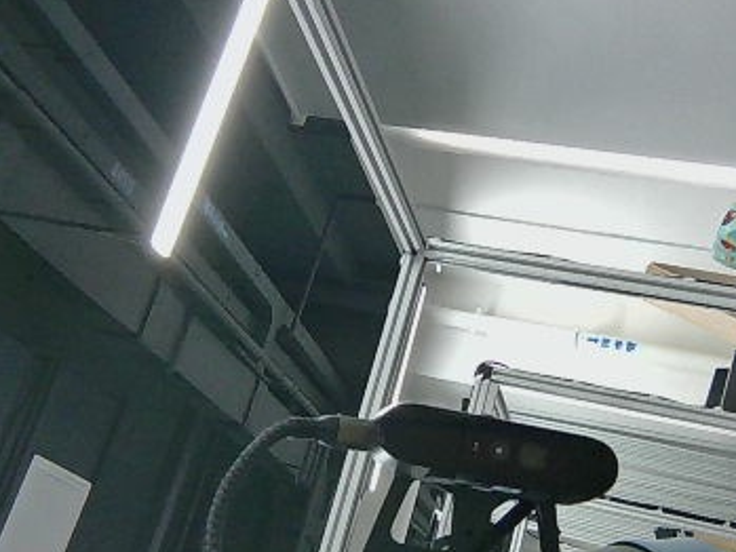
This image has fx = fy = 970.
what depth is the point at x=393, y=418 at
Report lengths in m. Around 0.321 metres.
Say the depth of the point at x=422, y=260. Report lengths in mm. Around 1524 millimetres.
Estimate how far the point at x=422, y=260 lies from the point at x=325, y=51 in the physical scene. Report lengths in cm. Around 53.6 centimetres.
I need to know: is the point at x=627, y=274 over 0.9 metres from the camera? Yes.
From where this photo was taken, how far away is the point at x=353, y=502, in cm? Around 143.1 centimetres.
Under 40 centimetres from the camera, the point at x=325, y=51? No.
